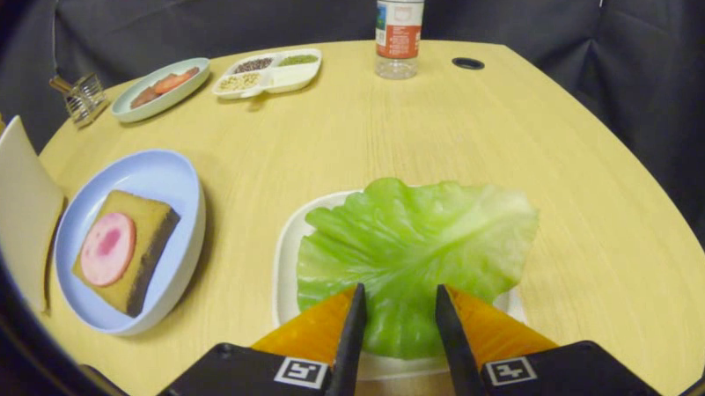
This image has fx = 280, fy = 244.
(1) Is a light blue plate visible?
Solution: Yes
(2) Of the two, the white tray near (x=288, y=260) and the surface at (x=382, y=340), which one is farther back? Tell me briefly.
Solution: The farther one is the white tray near (x=288, y=260).
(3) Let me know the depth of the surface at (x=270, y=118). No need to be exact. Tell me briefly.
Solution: Roughly 31 centimeters.
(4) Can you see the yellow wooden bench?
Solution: Yes
